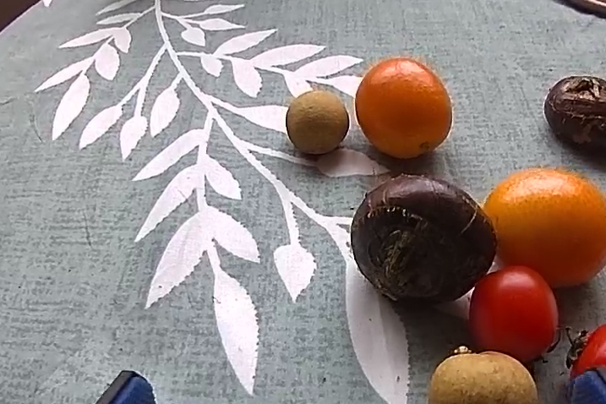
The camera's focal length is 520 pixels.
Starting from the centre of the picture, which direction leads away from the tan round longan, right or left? left
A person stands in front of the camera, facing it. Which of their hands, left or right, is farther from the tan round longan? right
